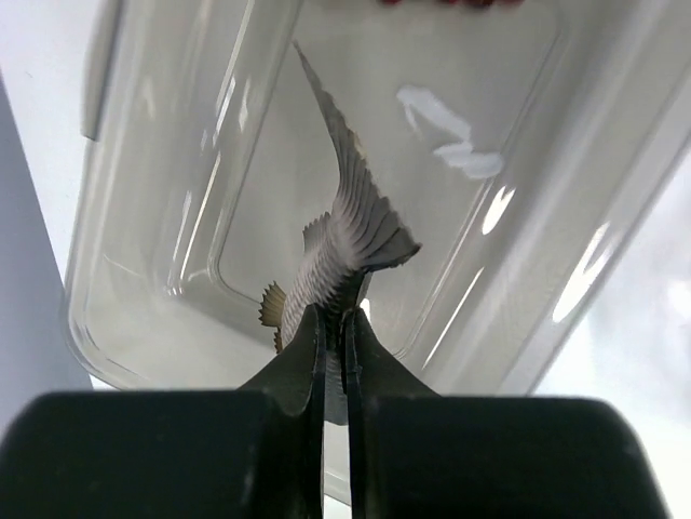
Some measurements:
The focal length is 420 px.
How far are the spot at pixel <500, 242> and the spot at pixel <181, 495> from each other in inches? 12.7 in.
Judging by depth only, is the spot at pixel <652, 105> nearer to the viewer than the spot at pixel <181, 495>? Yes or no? No.
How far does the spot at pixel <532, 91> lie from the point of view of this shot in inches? 11.6 in.
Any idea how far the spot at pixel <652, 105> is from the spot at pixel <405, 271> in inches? 8.1 in.
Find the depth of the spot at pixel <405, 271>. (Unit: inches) 13.4 in.
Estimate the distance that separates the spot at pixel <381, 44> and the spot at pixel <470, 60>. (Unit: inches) 2.5 in.
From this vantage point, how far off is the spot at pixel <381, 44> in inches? 12.0 in.
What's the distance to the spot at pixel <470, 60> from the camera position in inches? 11.7 in.
